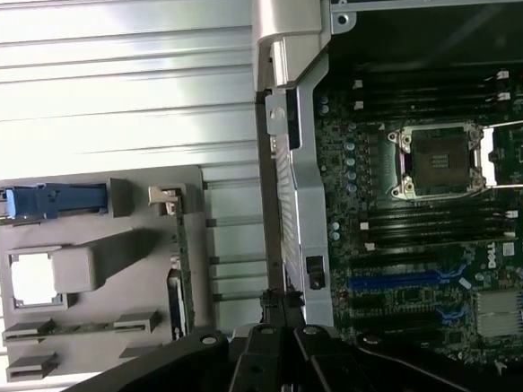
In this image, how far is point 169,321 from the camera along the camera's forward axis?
0.369m

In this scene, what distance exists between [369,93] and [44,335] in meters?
0.399

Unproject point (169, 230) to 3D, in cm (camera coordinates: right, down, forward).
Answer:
(-9.5, 3.7, 36.8)

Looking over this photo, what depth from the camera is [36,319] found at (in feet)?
1.187

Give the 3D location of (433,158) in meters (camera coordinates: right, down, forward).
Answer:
(0.172, -0.038, 0.354)

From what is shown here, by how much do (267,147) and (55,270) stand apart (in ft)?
0.697

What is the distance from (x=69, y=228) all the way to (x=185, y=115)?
0.552ft

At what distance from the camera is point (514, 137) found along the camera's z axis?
358 millimetres

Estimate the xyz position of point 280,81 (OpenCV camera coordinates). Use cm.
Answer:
(1.1, -6.9, 21.4)

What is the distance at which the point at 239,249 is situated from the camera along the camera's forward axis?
14.70 inches

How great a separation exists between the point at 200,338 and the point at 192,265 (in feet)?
0.897

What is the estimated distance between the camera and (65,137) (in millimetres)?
371

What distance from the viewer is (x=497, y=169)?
13.94 inches

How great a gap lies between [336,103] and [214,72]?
130 millimetres

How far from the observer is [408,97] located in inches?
13.88

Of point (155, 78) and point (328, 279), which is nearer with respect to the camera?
point (328, 279)

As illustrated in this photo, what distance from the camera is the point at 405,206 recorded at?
356mm

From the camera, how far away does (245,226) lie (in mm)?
373

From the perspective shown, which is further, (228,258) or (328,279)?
(228,258)

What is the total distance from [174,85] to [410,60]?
235mm
